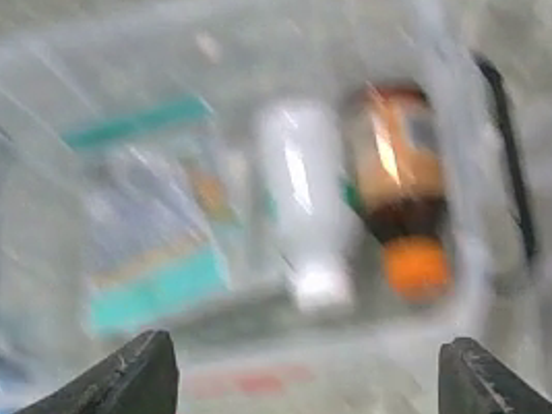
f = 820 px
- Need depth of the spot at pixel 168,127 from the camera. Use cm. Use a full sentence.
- The spot at pixel 168,127 lies at roughly 43.4 cm from the camera.
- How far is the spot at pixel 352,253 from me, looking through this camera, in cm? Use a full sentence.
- The range from the camera to the spot at pixel 352,253 is 41.6 cm.
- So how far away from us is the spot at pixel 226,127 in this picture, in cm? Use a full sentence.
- In this image, the depth of the spot at pixel 226,127 is roughly 44.7 cm.
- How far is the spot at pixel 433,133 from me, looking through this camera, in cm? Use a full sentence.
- From the lens, the spot at pixel 433,133 is about 39.0 cm away.
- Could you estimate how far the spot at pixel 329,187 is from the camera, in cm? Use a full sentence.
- The distance between the camera and the spot at pixel 329,187 comes out to 39.2 cm.
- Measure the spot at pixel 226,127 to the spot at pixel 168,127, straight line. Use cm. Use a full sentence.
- The spot at pixel 226,127 and the spot at pixel 168,127 are 3.2 cm apart.
